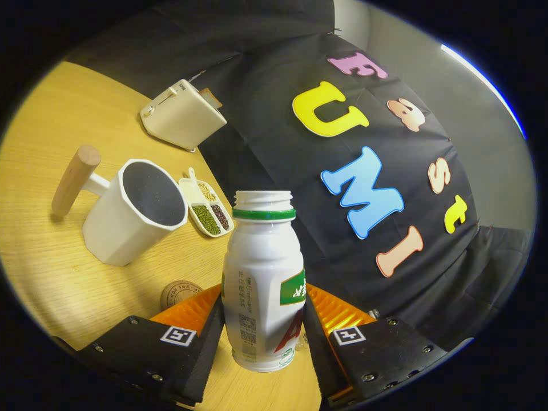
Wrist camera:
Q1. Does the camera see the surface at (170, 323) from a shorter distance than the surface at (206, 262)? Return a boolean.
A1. True

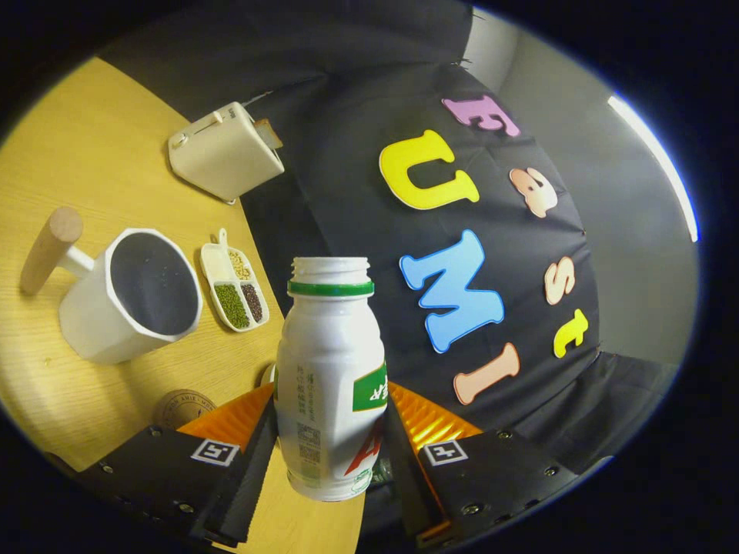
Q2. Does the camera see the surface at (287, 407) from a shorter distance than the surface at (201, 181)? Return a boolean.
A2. True

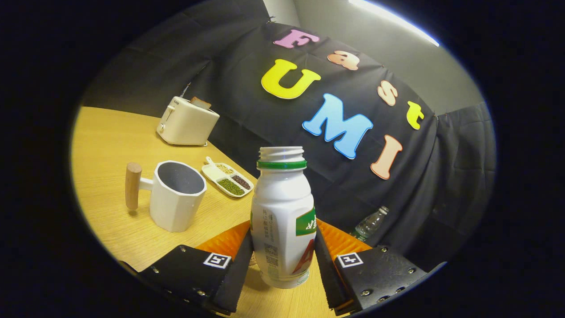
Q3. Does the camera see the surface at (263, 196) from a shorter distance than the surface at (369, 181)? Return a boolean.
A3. True

